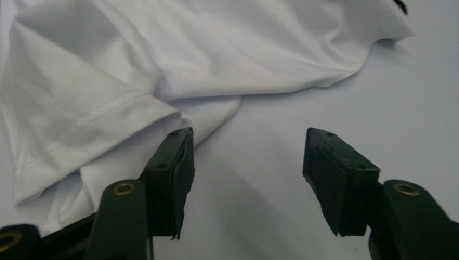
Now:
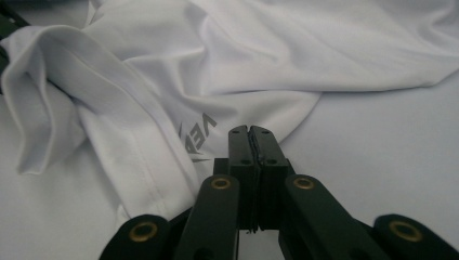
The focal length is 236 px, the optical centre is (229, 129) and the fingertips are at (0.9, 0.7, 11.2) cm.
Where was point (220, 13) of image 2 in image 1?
[147, 26]
